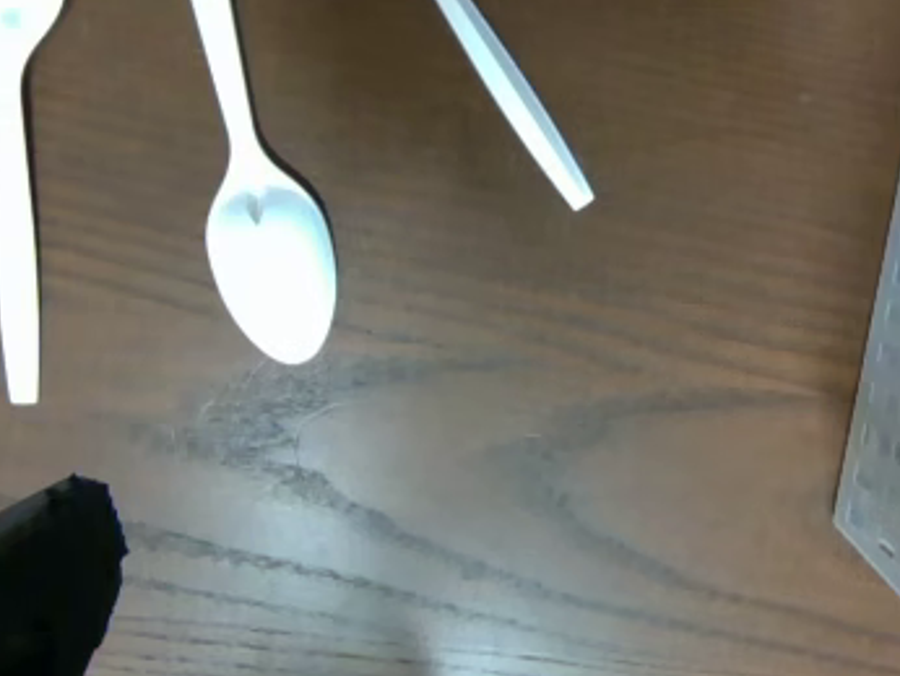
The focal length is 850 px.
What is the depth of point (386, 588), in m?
0.275
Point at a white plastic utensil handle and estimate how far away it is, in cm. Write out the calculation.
Position in the image: (16, 222)
Endpoints: (12, 68), (19, 403)
Size in pixels = sqrt((19 - 12)^2 + (403 - 68)^2) = 335 px
True size ≈ 10.2 cm
Depth = focal length * true size / size in pixels = 850 * 10.2 / 335 = 25.9 cm
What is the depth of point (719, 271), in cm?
28.1
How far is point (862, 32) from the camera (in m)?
0.281
